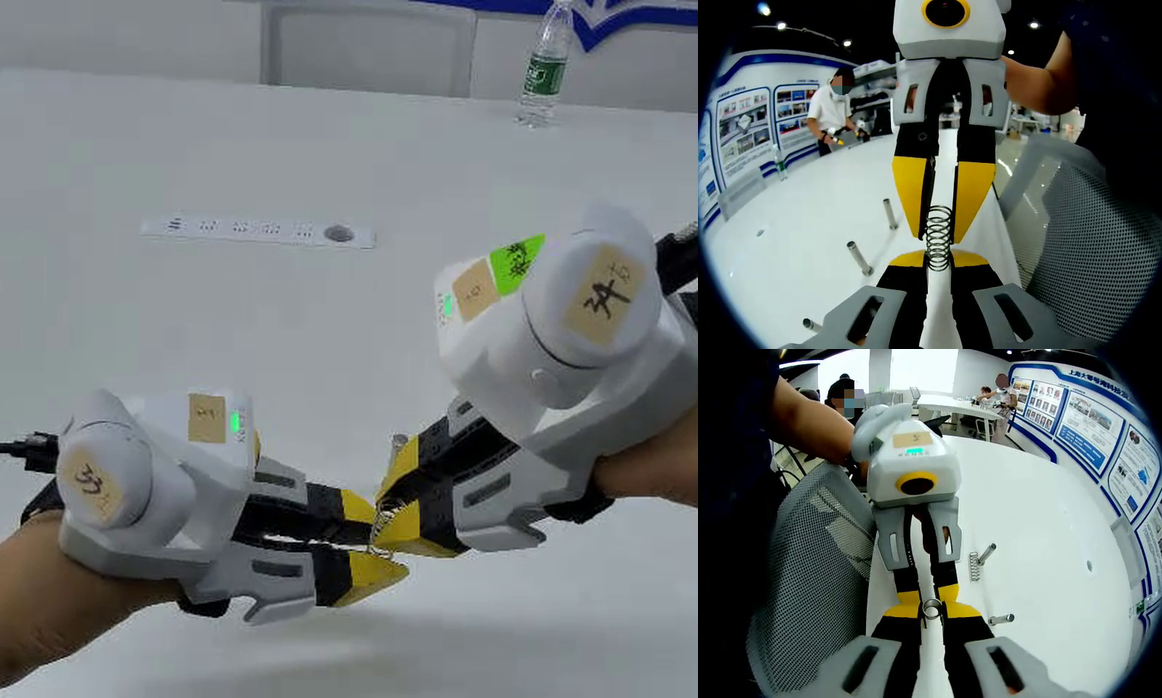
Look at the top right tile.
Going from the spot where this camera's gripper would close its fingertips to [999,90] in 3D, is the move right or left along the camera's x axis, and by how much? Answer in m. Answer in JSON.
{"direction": "right", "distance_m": 0.039}

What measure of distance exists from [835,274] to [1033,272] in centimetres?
28.1

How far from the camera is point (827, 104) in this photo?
0.949 metres

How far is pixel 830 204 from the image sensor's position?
33.4cm

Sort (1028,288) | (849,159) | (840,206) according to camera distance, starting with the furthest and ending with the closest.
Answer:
(849,159), (840,206), (1028,288)

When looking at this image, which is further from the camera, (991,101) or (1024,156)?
(1024,156)

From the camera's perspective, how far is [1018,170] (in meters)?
0.273

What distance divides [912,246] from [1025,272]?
0.580ft

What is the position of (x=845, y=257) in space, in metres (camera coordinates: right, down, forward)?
(-0.139, 0.124, 0.187)

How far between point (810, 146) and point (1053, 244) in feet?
8.741

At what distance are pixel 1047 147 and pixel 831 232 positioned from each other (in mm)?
438

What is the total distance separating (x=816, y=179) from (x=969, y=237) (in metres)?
0.648

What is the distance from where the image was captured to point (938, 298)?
0.136 metres

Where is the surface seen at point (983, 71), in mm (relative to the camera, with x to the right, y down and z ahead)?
(34, -74, 84)

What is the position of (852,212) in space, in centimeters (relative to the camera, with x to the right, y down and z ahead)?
(-18.1, 7.6, 30.1)

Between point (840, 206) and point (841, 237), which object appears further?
point (840, 206)

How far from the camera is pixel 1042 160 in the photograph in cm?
22.7

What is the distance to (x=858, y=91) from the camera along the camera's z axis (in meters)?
2.541

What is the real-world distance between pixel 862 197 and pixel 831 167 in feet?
1.504

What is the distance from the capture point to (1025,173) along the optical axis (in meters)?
0.258

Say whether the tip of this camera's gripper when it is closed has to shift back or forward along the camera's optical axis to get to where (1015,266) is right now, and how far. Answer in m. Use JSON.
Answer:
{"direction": "forward", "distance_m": 0.045}

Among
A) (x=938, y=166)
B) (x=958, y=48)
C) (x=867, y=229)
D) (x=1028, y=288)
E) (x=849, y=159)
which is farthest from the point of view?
(x=849, y=159)

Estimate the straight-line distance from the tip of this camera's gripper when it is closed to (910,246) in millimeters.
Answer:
115

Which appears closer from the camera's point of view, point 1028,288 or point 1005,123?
point 1005,123

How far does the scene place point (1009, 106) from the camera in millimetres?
80

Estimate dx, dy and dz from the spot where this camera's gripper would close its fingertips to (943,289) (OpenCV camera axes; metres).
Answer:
(0.007, 0.072, 0.032)

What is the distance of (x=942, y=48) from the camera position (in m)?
0.078
